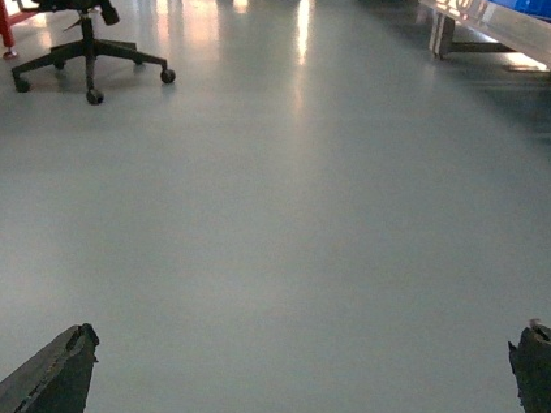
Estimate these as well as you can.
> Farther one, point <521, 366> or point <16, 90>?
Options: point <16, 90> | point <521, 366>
point <16, 90>
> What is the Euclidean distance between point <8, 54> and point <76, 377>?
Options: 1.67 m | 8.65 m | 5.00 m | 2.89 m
2.89 m
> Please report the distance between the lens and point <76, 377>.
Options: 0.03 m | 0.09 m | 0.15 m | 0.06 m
0.09 m
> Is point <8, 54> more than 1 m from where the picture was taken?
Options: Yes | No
Yes
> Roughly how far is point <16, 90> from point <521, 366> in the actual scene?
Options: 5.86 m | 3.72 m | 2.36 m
2.36 m
